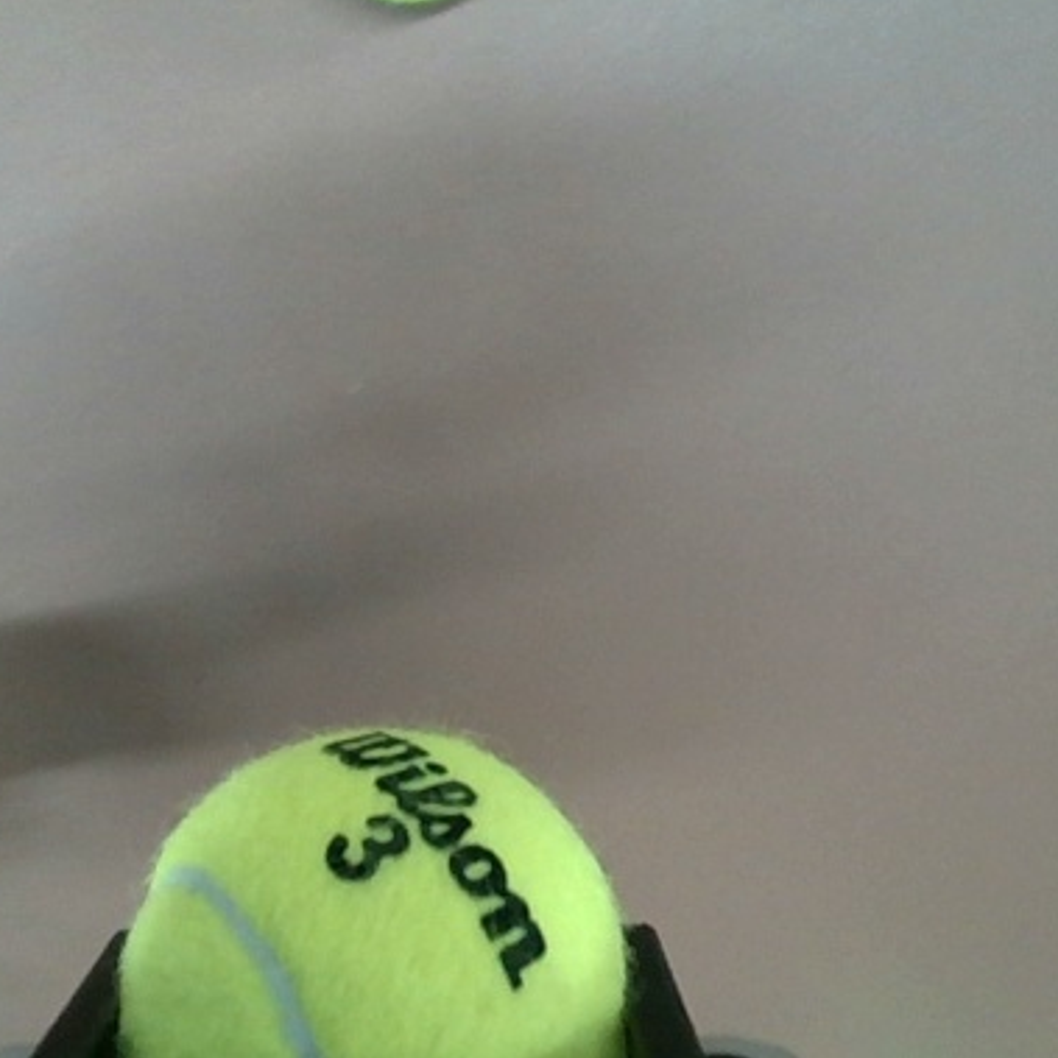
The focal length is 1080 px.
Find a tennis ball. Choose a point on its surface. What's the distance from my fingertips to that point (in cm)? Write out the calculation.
Where the fingertips would meet: pixel (384, 970), depth: about 16.4 cm
Tennis ball: pixel (378, 961), depth: about 11.7 cm
Ahead = object depth - fingertip depth = 11.7 - 16.4 = -4.7 cm
Right of the fingertips: about 0.2 cm
Down from the fingertips: about -1.8 cm
Straight-line distance = sqrt(ahead^2 + right^2 + down^2) = sqrt((-4.7)^2 + 0.2^2 + (-1.8)^2) = 5.0 cm
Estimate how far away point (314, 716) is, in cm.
46.4
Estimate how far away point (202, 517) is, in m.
0.427
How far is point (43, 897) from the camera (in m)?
0.539
